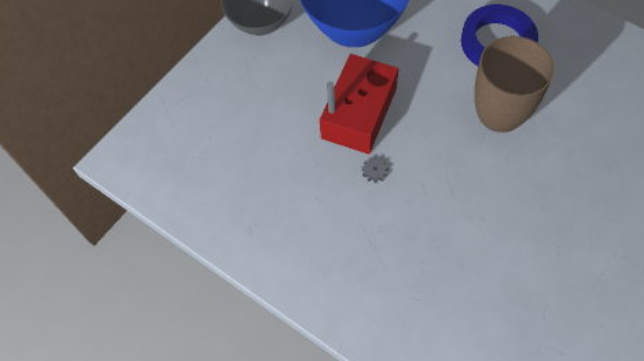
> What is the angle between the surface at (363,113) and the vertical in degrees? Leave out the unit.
90
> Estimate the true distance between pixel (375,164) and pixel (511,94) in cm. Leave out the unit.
21
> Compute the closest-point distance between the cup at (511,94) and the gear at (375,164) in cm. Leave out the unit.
15
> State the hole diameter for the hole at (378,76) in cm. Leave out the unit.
3
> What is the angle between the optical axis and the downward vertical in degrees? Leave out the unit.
26
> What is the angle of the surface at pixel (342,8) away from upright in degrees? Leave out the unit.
90
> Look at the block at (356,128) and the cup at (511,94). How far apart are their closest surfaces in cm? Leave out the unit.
11
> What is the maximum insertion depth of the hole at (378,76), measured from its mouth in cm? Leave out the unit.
2
